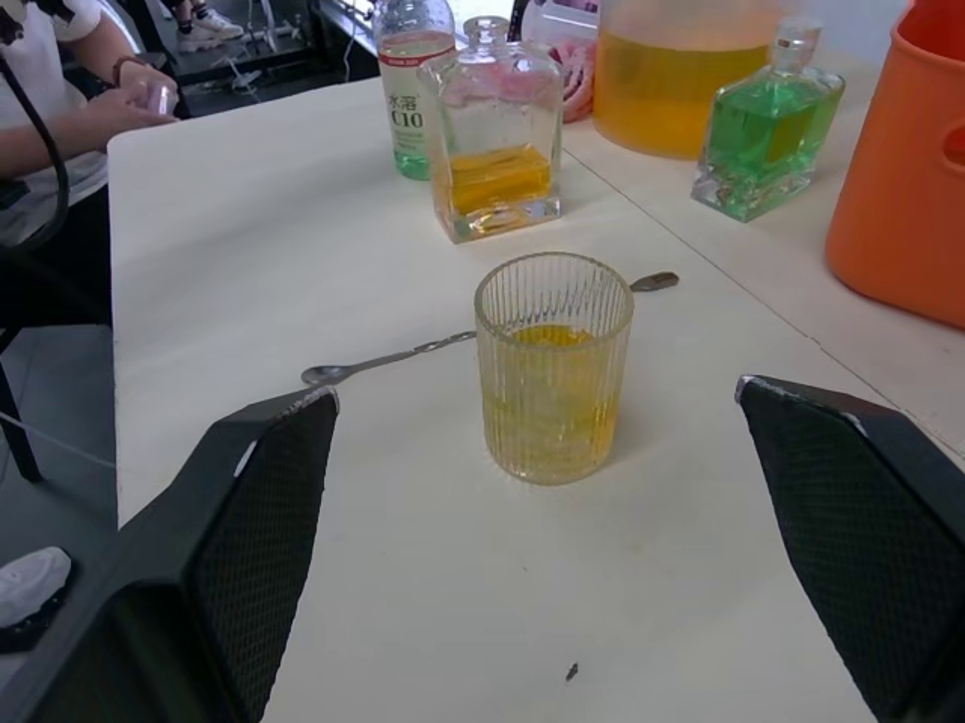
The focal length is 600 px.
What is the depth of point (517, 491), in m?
0.297
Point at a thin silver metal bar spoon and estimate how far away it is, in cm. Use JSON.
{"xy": [644, 285], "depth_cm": 40.8}
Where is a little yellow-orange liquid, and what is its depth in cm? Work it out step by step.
Position in the image: (655, 91)
Edge pixels: (672, 157), (682, 51)
Span in pixels = sqrt((682 - 672)**2 + (157 - 51)**2) = 106 px
Real span ~ 8.7 cm
Depth = focal length * real span / span in pixels = 600 * 8.7 / 106 = 49.2 cm
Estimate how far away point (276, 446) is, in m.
0.075
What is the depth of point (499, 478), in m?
0.303
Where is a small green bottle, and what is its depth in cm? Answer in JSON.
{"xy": [772, 119], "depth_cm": 40.9}
